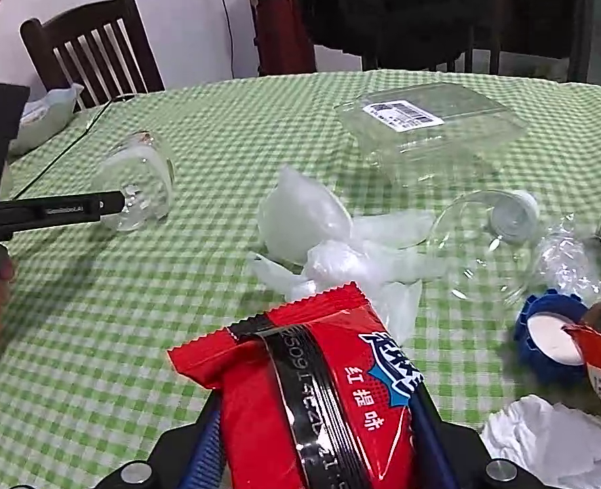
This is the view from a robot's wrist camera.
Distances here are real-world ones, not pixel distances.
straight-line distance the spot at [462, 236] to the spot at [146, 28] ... 132.0 cm.
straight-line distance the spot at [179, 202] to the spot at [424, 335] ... 24.3 cm.
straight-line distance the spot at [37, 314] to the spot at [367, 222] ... 25.8 cm.
